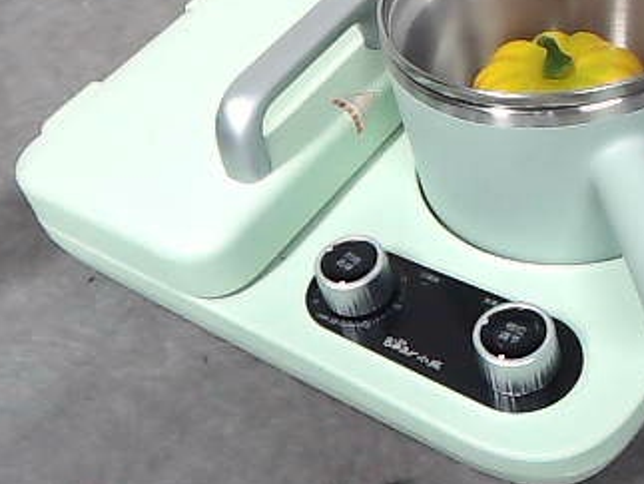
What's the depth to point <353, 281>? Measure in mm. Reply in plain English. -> 391 mm, roughly.
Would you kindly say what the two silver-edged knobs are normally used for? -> They are normally turned to adjust the appliance's settings.
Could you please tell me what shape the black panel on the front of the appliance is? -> The black panel is a long oval with rounded ends.
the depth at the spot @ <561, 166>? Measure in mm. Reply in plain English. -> It's about 351 mm away.
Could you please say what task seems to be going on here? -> Putting a vegetable in a pot
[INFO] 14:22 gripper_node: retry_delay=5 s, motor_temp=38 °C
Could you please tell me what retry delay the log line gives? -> The log line gives a retry delay of 5 s.
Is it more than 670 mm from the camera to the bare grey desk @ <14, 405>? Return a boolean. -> false
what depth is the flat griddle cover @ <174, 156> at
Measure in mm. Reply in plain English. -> It's about 463 mm away.
